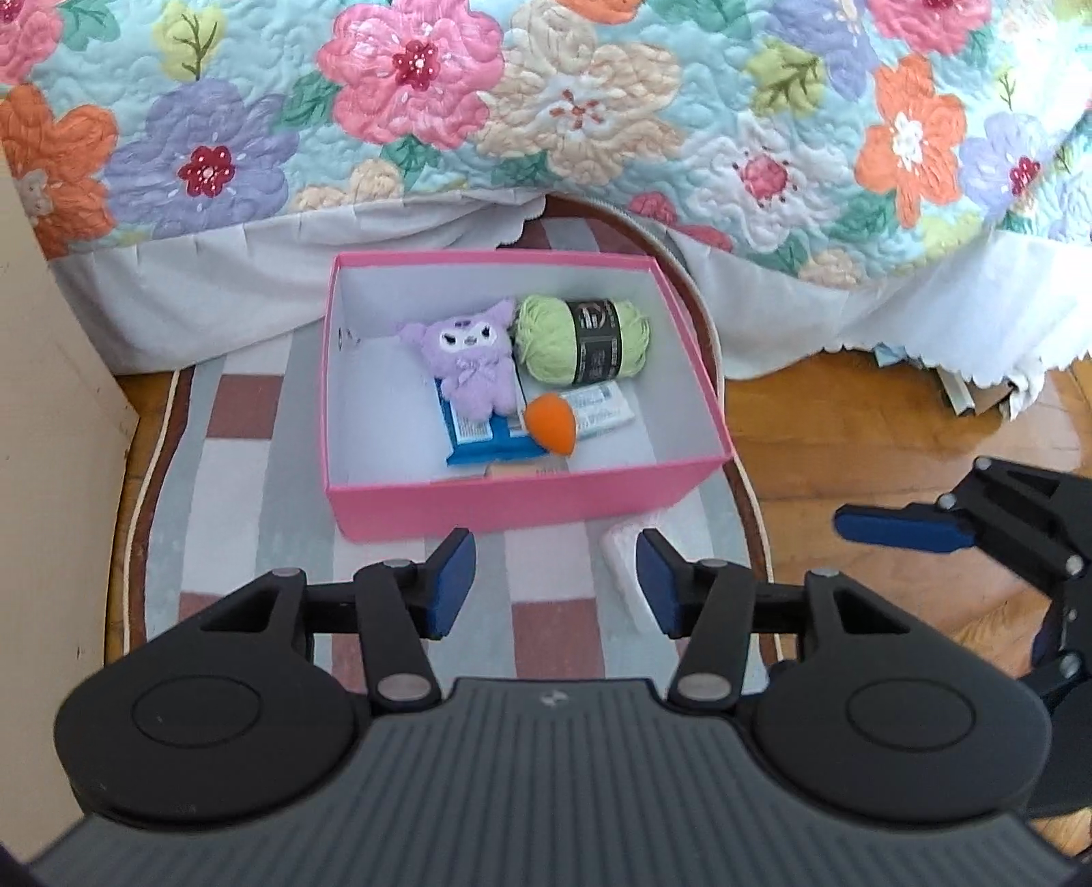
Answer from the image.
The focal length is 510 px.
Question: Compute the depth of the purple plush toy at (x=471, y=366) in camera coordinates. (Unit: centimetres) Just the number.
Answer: 41.1

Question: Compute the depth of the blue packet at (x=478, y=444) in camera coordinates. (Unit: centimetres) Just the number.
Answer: 40.8

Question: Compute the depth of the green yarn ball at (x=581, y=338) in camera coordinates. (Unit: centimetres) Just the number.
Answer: 43.6

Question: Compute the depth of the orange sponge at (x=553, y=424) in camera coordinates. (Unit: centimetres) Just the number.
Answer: 40.5

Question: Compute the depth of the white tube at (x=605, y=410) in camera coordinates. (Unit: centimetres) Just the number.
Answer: 45.7

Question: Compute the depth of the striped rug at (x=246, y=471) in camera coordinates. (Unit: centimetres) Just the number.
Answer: 36.9

